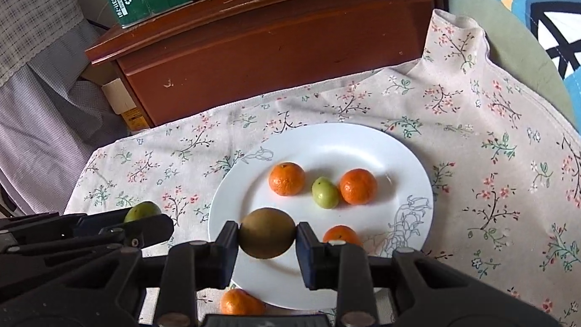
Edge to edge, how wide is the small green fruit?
0.030 m
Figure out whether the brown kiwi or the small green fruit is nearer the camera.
the brown kiwi
